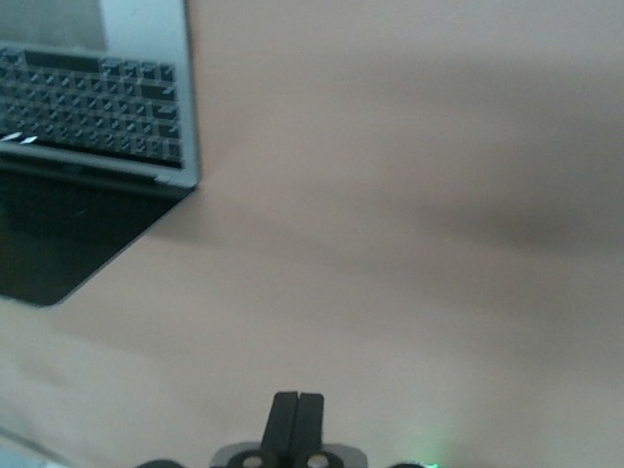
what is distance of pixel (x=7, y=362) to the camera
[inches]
Looks like 31.7 inches.
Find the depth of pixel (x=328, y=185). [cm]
That's 48.7 centimeters.
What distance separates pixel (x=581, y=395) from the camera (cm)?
Roughly 50.1 centimeters.
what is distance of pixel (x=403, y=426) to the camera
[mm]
598 millimeters.
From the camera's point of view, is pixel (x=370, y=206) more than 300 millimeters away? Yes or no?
Yes
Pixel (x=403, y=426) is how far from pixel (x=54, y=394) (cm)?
~54.8 centimeters
